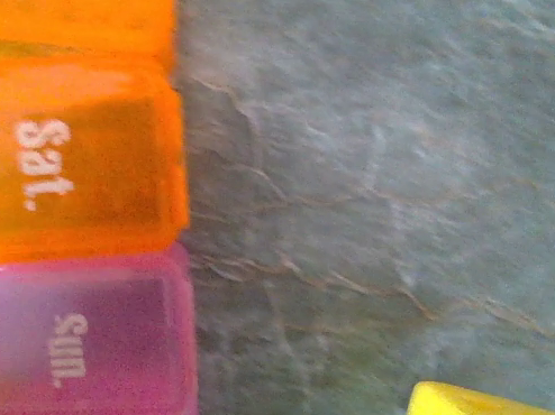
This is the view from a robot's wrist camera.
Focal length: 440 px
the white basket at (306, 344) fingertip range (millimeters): Not found.
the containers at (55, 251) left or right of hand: left
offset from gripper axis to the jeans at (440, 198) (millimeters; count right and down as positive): No jeans visible.
